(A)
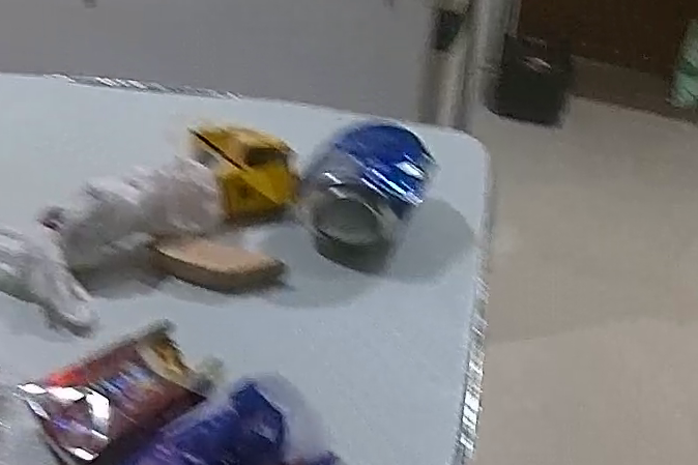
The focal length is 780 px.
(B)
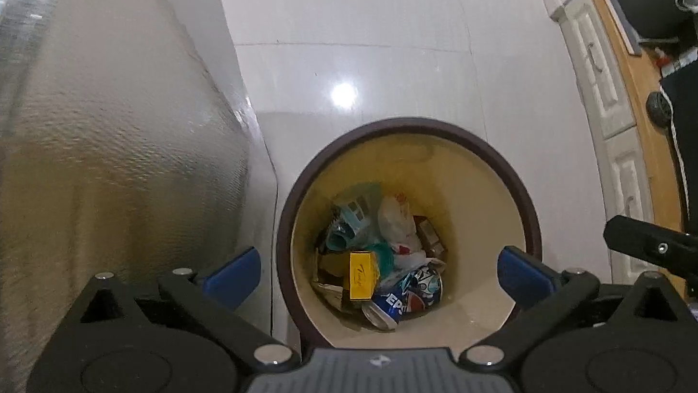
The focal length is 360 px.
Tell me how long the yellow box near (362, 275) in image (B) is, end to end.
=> 59 mm
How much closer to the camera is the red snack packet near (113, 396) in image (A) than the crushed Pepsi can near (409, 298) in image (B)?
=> 85 mm
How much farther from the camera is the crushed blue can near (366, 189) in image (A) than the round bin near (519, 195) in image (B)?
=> 141 mm
